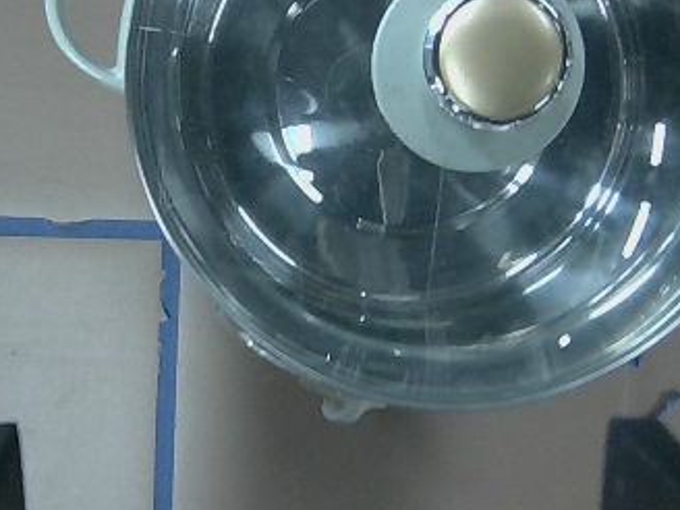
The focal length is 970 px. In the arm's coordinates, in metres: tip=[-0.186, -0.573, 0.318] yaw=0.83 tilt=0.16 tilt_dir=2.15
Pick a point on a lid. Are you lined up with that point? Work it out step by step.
Lid: pixel (461, 27)
Going straight down, the gripper lands at: (263, 285)
Offset right in the picture ≈ 0.057 m
Offset up in the picture ≈ 0.086 m
Picture right, in the arm's axes = (cos(yaw), sin(yaw)) = (cos(0.83), sin(0.83)) = (0.675, 0.738)
Picture up, in the arm's axes = (-sin(yaw), cos(yaw)) = (-0.738, 0.675)
Move = offset right · picture right + offset up · picture up = 0.057 · (0.675, 0.738) + 0.086 · (-0.738, 0.675) = (-0.025, 0.100) m
Goal = tip + move = (-0.186, -0.573) + (-0.025, 0.100) = (-0.211, -0.473) m
Length of the move = √((-0.025)² + 0.100²) = 0.103 m
Lined up (within 0.02 m)? 0.103 ≥ 0.02, so no
